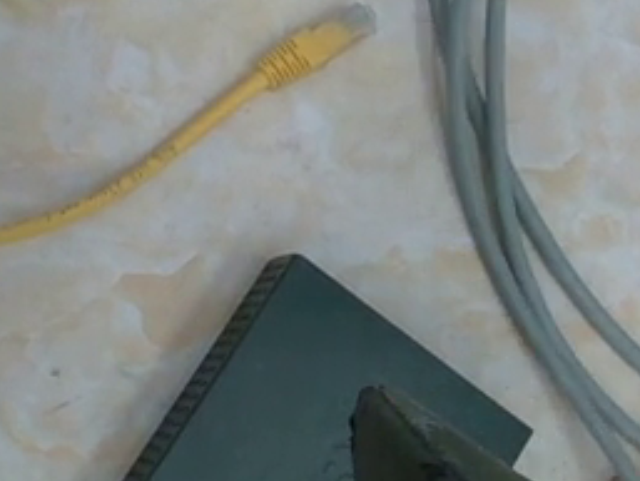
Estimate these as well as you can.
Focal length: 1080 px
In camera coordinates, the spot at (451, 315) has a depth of 390 mm.
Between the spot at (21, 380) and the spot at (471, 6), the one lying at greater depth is the spot at (471, 6).
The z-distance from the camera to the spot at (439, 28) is 399 mm.
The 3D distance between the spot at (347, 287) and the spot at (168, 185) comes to 71 mm.
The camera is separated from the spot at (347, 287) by 376 mm.
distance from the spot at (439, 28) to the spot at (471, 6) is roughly 16 mm
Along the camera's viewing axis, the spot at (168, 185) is 356 mm out.
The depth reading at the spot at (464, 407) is 361 mm.
